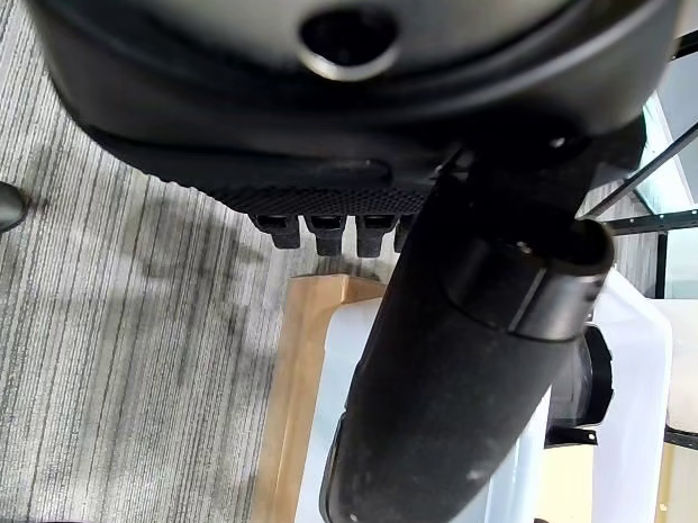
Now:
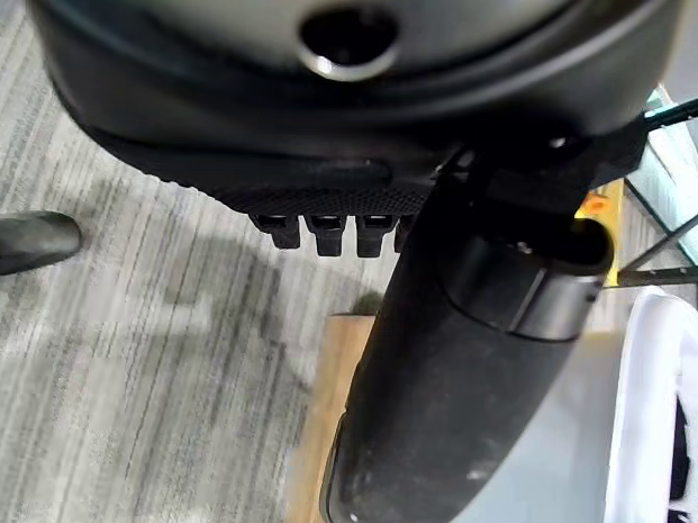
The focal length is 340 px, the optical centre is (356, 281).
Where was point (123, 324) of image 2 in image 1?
[77, 291]
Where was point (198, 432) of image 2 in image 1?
[166, 393]
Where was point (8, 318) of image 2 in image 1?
out of view
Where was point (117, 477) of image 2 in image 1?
[88, 437]
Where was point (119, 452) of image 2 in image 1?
[88, 414]
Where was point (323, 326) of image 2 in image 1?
[285, 288]
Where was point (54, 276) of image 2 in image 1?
[2, 245]
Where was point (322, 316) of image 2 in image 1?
[284, 278]
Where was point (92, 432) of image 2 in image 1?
[58, 396]
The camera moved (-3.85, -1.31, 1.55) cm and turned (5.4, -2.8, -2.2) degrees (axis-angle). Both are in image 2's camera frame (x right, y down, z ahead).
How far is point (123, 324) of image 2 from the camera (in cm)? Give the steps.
In image 1: (77, 291)
Lens distortion: small
Without the rotation = (77, 291) rotated by (-5.4, 2.8, 2.2) degrees = (102, 312)
Disparity in x = 102 - 123 = -21 px
Pixels from centre = 102 - 356 = -254 px
Depth = (focal length × move right - pixels from centre × move ahead) / disparity = (340 × (-3.85) - (-254) × 1.55) / (-21) = (-1309 - (-393.7)) / (-21) = -915.3 / (-21) = 43.6 cm
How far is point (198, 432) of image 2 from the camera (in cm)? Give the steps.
In image 1: (166, 393)
Lens distortion: small
Without the rotation = (166, 393) rotated by (-5.4, 2.8, 2.2) degrees = (176, 419)
Disparity in x = 176 - 198 = -22 px
Pixels from centre = 176 - 356 = -180 px
Depth = (focal length × move right - pixels from centre × move ahead) / disparity = (340 × (-3.85) - (-180) × 1.55) / (-22) = (-1309 - (-279)) / (-22) = -1030 / (-22) = 46.8 cm
